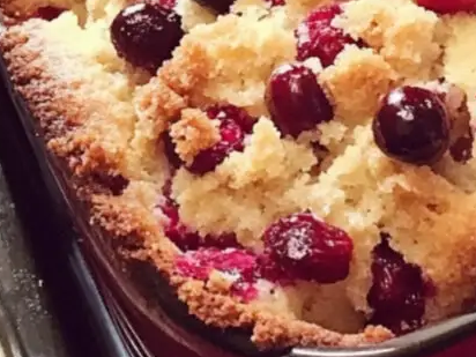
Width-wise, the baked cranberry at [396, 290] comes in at 1.1 cm.
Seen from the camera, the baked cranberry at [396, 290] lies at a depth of 36.3 cm.
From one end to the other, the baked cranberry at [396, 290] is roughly 1.7 cm.
